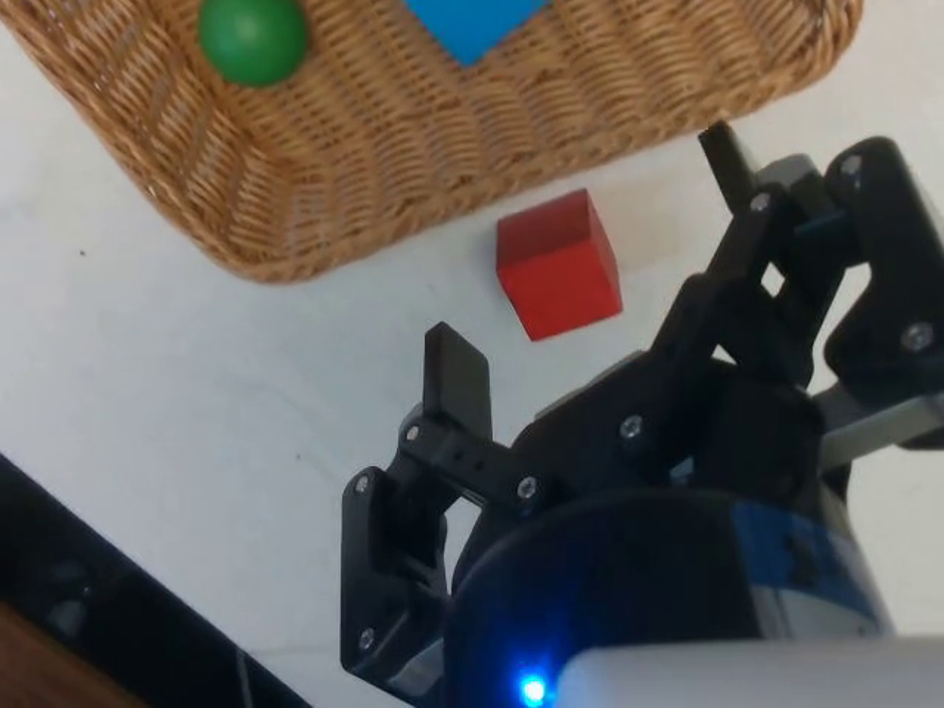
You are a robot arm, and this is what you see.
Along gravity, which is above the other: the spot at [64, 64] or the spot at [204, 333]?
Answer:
the spot at [64, 64]
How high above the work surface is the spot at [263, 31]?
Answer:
approx. 5.1 centimeters
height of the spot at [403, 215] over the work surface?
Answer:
approx. 5.9 centimeters
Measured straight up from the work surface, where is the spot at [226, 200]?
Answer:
approx. 4.1 centimeters
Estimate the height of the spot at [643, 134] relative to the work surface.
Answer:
approx. 5.9 centimeters
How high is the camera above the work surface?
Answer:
approx. 40.0 centimeters
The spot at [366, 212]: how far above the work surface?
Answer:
approx. 4.7 centimeters
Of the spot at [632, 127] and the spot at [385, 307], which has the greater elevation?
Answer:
the spot at [632, 127]
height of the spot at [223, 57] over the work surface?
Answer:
approx. 5.4 centimeters
